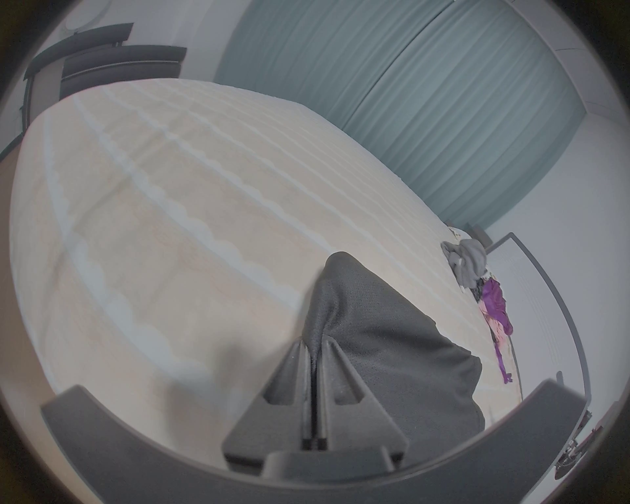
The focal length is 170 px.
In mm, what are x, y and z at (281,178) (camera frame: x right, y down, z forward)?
(-43, -97, 213)

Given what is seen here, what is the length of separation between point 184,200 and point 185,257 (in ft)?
0.185

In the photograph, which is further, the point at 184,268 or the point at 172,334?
the point at 184,268

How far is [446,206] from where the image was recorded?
53.34 inches

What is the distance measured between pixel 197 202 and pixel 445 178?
1779 mm

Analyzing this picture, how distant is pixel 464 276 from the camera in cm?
40.3

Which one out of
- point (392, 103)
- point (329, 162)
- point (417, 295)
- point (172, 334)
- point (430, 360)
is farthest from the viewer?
point (392, 103)

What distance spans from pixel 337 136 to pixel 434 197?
1195mm

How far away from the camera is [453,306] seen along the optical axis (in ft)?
0.972

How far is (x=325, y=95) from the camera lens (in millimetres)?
1122

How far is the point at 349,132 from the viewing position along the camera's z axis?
1.268 meters

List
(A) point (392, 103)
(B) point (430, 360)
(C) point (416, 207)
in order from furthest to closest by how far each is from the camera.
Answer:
1. (A) point (392, 103)
2. (C) point (416, 207)
3. (B) point (430, 360)

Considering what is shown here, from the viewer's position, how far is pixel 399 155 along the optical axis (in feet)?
4.105

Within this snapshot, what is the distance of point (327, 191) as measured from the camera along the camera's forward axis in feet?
0.857

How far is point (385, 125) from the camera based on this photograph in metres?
1.149

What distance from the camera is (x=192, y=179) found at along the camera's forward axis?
0.134 m

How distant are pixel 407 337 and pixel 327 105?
5.543 ft

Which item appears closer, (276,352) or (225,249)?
(276,352)

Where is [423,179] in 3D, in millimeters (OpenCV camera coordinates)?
(978, -645, 1298)

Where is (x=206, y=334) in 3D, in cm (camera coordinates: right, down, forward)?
(-6.1, 4.6, 8.0)

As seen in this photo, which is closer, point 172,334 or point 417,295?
point 172,334

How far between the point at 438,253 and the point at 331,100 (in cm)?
147.0

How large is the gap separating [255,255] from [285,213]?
0.217ft
